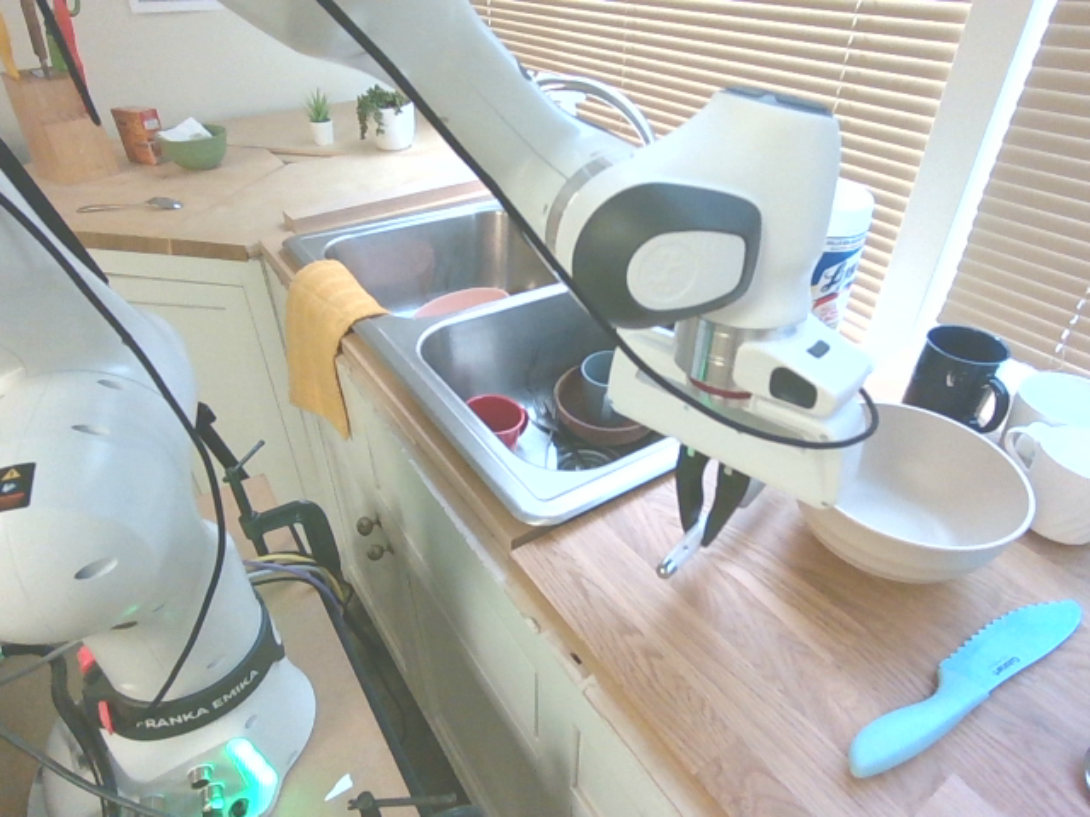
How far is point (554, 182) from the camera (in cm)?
40.1
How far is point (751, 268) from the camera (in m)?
0.379
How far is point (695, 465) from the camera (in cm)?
53.4
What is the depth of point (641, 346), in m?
0.514
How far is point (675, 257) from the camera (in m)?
0.358
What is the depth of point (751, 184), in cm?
36.8
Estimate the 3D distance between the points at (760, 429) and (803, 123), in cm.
20.0
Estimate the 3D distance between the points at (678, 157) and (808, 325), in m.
0.155
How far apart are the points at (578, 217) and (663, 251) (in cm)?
5.0
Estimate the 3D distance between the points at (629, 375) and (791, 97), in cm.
23.4
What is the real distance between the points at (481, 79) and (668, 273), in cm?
16.1
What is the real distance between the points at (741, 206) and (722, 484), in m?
0.235
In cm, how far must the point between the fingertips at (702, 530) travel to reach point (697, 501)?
3.3
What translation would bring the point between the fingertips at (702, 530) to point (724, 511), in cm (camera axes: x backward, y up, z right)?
4.2, 2.2, 0.8
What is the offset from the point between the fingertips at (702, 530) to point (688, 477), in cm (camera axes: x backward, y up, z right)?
3.0, 4.8, -1.8
